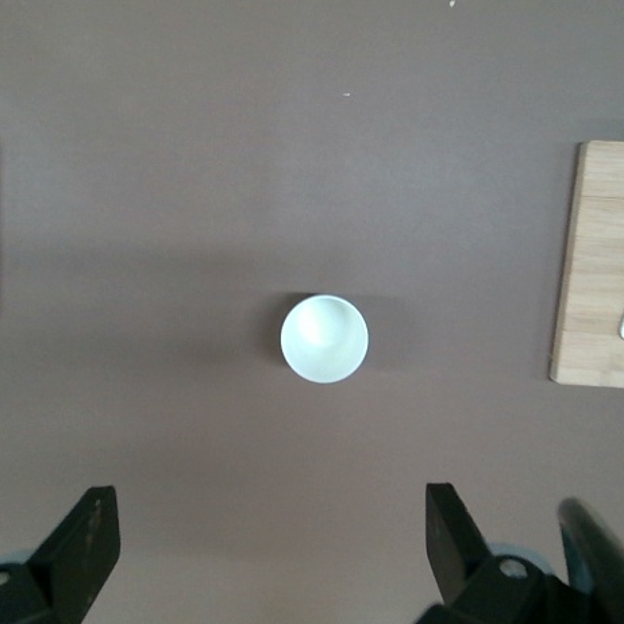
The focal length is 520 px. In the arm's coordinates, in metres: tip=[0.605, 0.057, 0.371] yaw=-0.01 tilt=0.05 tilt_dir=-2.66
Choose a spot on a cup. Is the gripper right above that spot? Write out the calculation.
Cup: pixel (324, 332)
Spot straight below the gripper: (305, 322)
Error right in the image: about 0.017 m
Error up in the image: about -0.011 m
Image right, in the arm's axes = (cos(yaw), sin(yaw)) = (cos(-0.01), sin(-0.01)) = (1.000, -0.010)
Image up, in the arm's axes = (-sin(yaw), cos(yaw)) = (0.010, 1.000)
Move = error right * image right + error up * image up = 0.017 * (1.000, -0.010) + (-0.011) * (0.010, 1.000) = (0.017, -0.011) m
New position = tip + move = (0.605, 0.057) + (0.017, -0.011) = (0.622, 0.046) m
Length of the move = sqrt(0.017^2 + (-0.011)^2) = 0.02025 m
Lined up (within 0.02 m)? 0.02025 >= 0.02, so no
